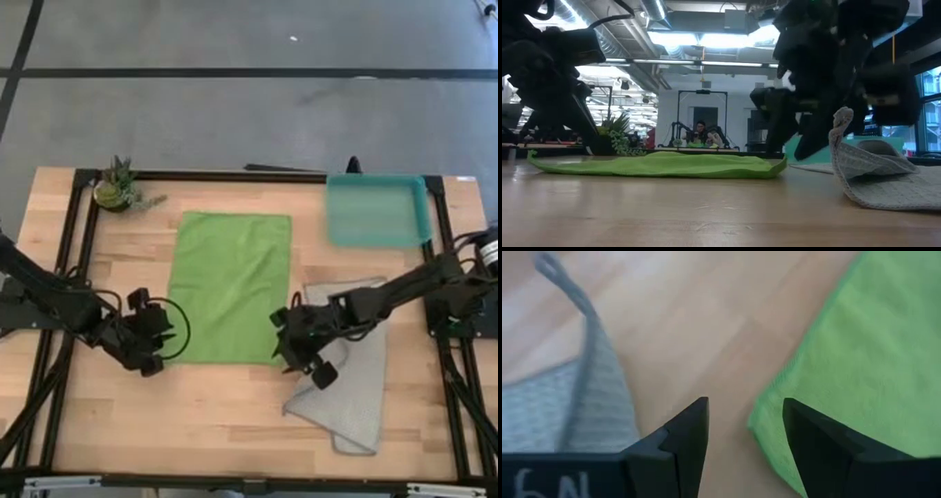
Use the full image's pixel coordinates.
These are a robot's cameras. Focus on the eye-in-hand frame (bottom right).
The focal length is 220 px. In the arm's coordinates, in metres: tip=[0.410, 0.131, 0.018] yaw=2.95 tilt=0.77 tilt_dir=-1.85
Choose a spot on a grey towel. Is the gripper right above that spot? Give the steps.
Grey towel: at (564, 409)
Spot straight below the gripper: (734, 424)
Gap right in the picture ≈ -0.099 m
Gap up in the picture ≈ 0.005 m
Picture right, in the arm's axes = (cos(yaw), sin(yaw)) = (cos(2.95), sin(2.95)) = (-0.982, 0.190)
Picture up, in the arm's axes = (-sin(yaw), cos(yaw)) = (-0.190, -0.982)
Move = gap right * picture right + gap up * picture up = -0.099 * (-0.982, 0.190) + 0.005 * (-0.190, -0.982) = (0.096, -0.024) m
Goal = tip + move = (0.410, 0.131) + (0.096, -0.024) = (0.506, 0.107) m
Distance to move = sqrt(0.096^2 + (-0.024)^2) = 0.099 m
Lined up (within 0.02 m)? 0.099 >= 0.02, so no
